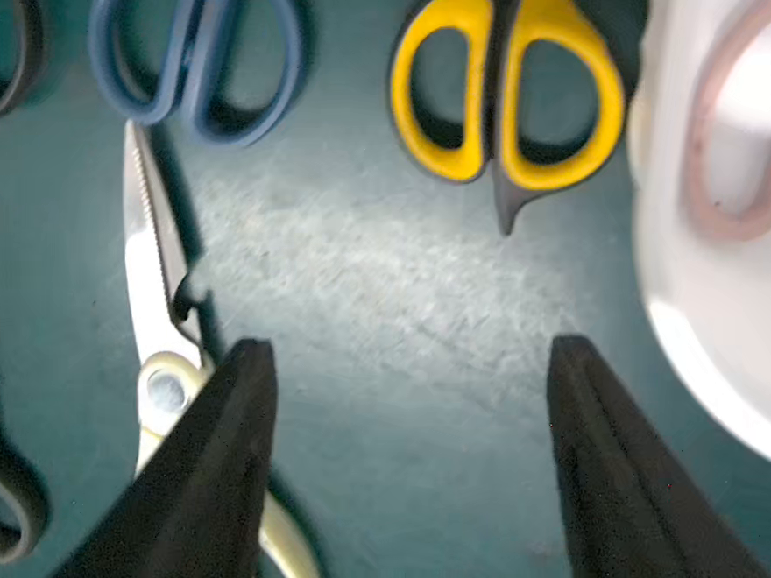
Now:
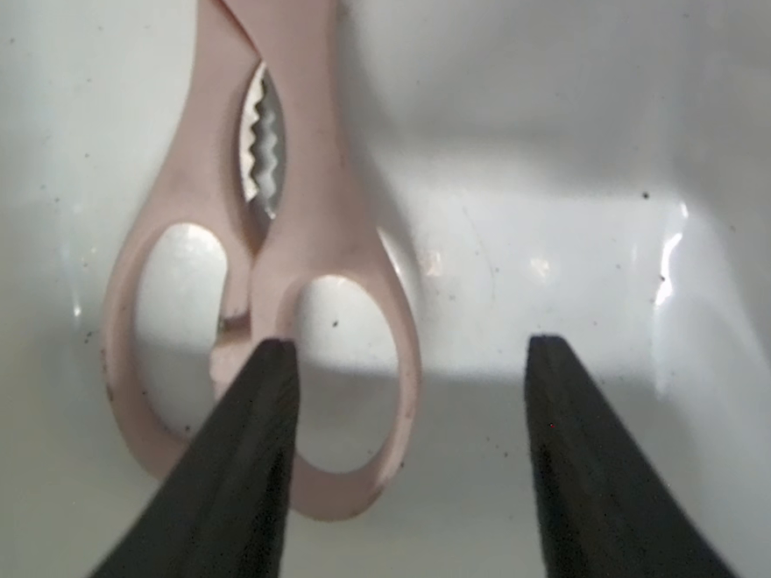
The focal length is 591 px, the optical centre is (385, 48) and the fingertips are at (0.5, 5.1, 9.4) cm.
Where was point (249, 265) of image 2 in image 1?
out of view
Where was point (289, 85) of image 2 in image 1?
out of view
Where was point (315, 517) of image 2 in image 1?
out of view
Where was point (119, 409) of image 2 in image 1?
[693, 165]
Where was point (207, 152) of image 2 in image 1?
out of view
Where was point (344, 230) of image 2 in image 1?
out of view
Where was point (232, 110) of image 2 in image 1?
out of view
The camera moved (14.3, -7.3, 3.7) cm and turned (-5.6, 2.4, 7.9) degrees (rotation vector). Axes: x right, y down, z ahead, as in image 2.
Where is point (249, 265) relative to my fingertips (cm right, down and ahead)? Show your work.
Same point in image 1: out of view, so can't triangulate
Depth by eye: about 12.2 cm
Right of the camera: about -2.8 cm
Down from the camera: about 4.2 cm
From the fingertips = (right, down, depth) - fingertips = (-2.8, 4.2, 12.2) - (0.5, 5.1, 9.4) = (-3.3, -0.9, 2.8) cm
If I closed now, would that point be between the fingertips? no
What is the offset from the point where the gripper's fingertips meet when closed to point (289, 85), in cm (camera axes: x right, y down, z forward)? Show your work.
Same point in image 1: out of view, so can't triangulate
Depth by eye: about 11.1 cm
Right of the camera = (x - centre x) * depth / focal length = (289 - 385) * 11.1 / 591 = -1.8 cm
Down from the camera = (y - centre y) * depth / focal length = (85 - 48) * 11.1 / 591 = 0.7 cm
From the fingertips = (right, down, depth) - fingertips = (-1.8, 0.7, 11.1) - (0.5, 5.1, 9.4) = (-2.3, -4.4, 1.7) cm
If I closed now, would that point be between the fingertips? no
